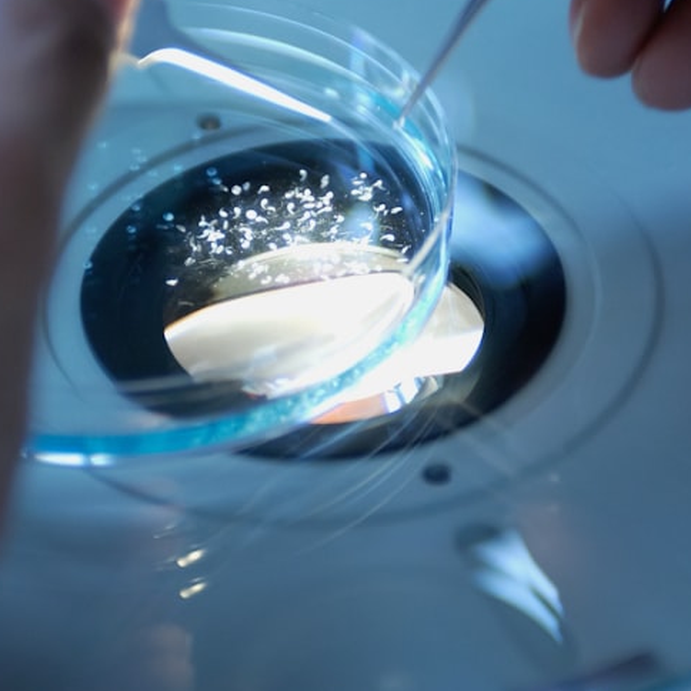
Of the two, the spot at pixel (2, 283) and the spot at pixel (349, 96), which is closest to the camera? Format: JSON Answer: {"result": "spot at pixel (2, 283)"}
Work out how far the glass petri dish @ (237, 231) is from the camera's viewpoint. Measure in m. Format: JSON Answer: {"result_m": 0.318}
farther from camera: the spot at pixel (350, 157) or the spot at pixel (637, 361)? Format: JSON Answer: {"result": "spot at pixel (350, 157)"}
Please compute the straight-line distance between the spot at pixel (637, 361) and the glass petri dish @ (237, 231). Measure in m. Format: JSON Answer: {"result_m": 0.068}
